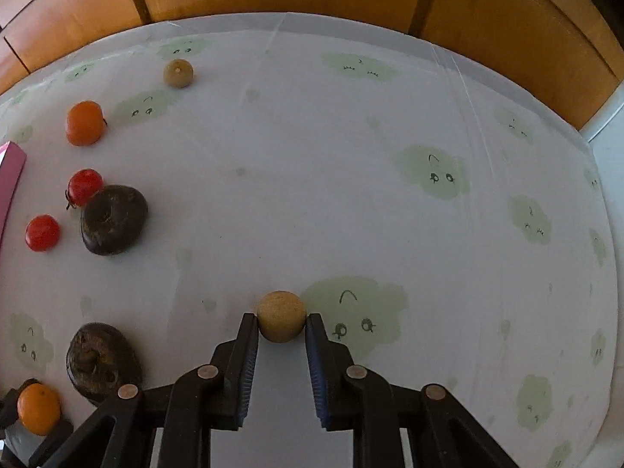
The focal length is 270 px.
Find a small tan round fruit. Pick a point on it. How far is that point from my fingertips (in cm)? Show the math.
Where the fingertips would meet: pixel (283, 324), depth ≈ 12.9 cm
Small tan round fruit: pixel (280, 315), depth ≈ 10.9 cm
Forward = object depth - fingertip depth = 10.9 - 12.9 = -2.0 cm
Right of the fingertips ≈ -0.1 cm
Down from the fingertips ≈ -0.9 cm
Distance = sqrt(forward^2 + right^2 + down^2) = sqrt((-2.0)^2 + (-0.1)^2 + (-0.9)^2) = 2.2 cm
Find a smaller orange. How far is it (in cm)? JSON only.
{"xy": [84, 123], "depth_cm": 14.6}
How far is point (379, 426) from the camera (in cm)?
5.4
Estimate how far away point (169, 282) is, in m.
0.136
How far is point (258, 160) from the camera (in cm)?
15.6
